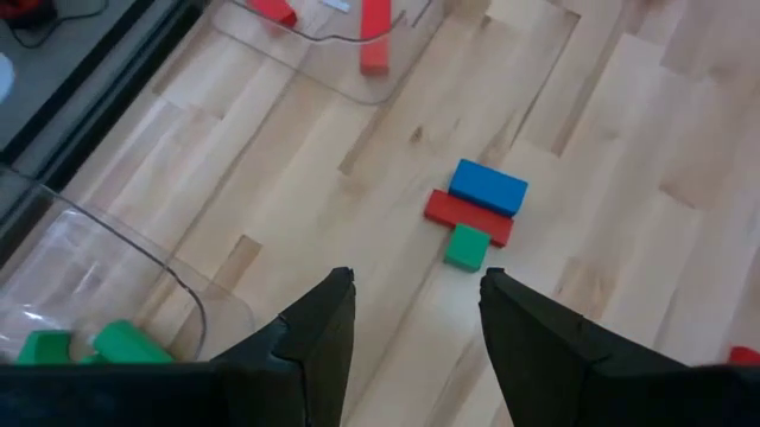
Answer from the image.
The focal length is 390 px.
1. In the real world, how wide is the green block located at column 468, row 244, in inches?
1.1 in
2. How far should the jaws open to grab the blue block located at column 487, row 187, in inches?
1.3 in
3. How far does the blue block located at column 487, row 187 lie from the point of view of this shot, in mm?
319 mm
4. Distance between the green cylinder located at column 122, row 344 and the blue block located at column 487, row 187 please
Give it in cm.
31.7 cm
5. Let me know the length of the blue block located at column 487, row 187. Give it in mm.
59 mm
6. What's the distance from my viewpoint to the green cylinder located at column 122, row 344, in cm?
29.9 cm
